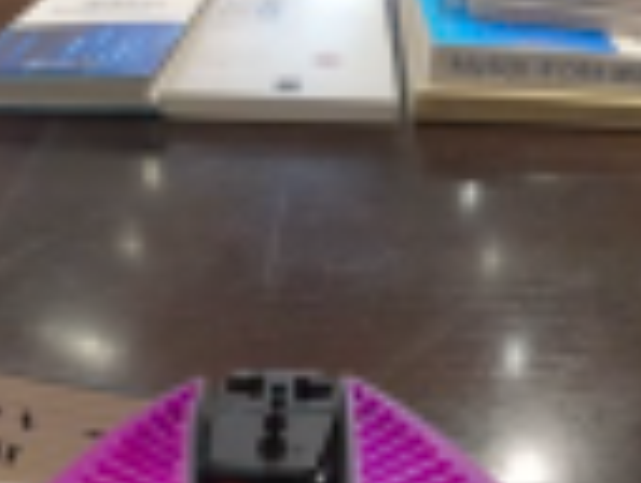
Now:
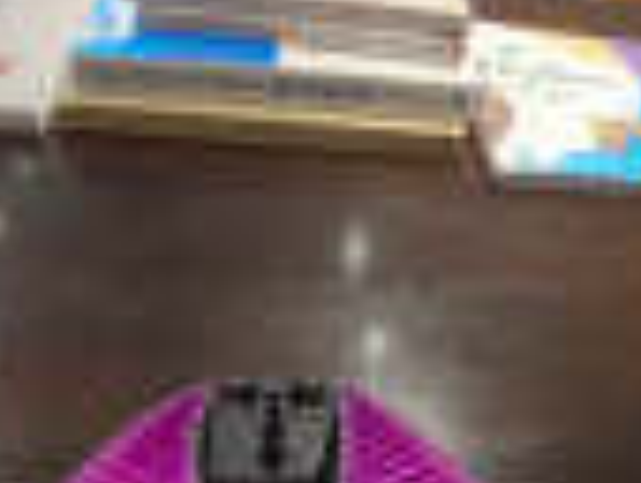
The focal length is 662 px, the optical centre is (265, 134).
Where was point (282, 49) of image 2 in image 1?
[612, 38]
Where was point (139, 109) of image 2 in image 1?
[497, 97]
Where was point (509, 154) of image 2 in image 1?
out of view
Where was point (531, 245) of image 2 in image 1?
out of view
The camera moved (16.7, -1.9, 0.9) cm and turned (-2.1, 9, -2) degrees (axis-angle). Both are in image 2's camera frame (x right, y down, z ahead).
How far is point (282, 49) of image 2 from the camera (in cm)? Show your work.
Match in image 1: (612, 38)
Lens distortion: too large to triangulate
Depth by eye ≈ 43.7 cm
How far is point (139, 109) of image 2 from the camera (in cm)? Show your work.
Match in image 1: (497, 97)
Lens distortion: too large to triangulate
Depth by eye ≈ 41.9 cm
